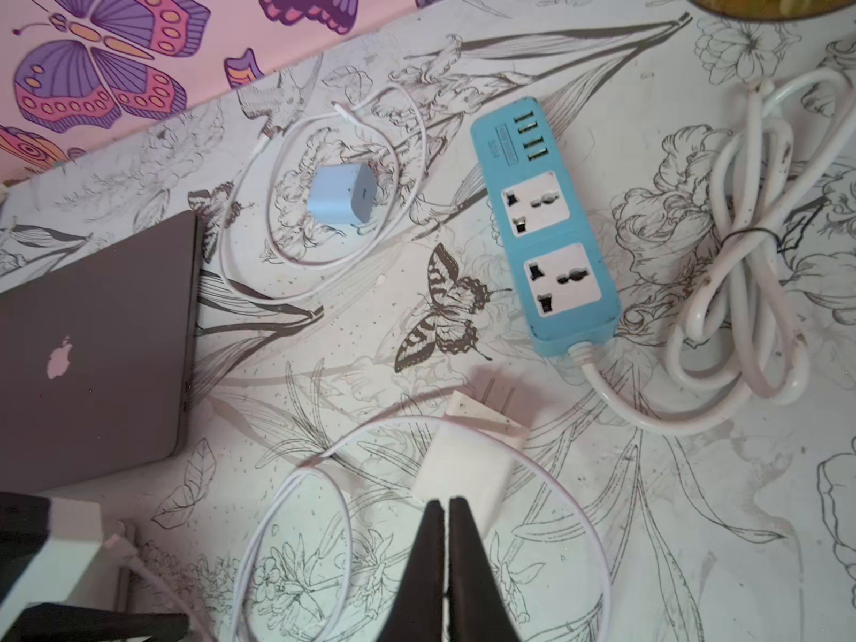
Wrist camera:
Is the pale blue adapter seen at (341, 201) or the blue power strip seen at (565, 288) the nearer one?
the blue power strip
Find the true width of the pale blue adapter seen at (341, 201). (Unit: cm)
5.1 centimetres
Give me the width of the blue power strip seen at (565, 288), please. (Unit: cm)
4.9 centimetres
